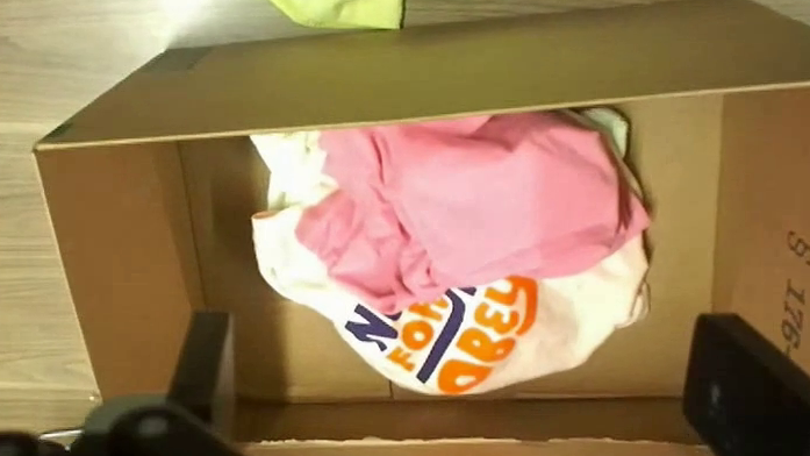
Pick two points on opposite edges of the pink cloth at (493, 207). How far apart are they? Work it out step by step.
Physical size ~ 26.6 cm
Edges: (297, 229), (633, 193)
Size in pixels = sqrt((633 - 297)**2 + (229 - 193)**2) = 338 px
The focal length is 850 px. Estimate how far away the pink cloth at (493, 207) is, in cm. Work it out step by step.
Distance from the camera = focal length * physical size / size in pixels = 850 * 26.6 / 338 = 66.9 cm
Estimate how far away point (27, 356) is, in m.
0.88
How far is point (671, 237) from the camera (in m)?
0.73
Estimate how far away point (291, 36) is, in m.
0.71
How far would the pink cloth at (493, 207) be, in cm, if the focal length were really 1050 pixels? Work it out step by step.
Distance from the camera = focal length * physical size / size in pixels = 1050 * 26.6 / 338 = 82.6 cm
